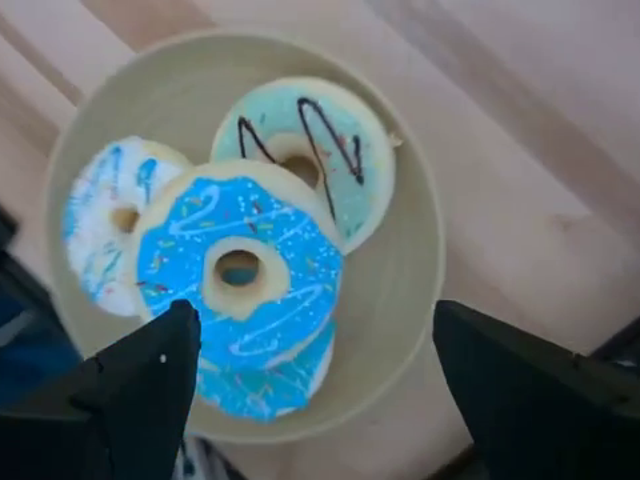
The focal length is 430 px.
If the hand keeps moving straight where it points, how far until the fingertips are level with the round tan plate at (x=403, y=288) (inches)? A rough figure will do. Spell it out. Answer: three inches
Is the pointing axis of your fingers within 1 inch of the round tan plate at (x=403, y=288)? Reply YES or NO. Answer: NO
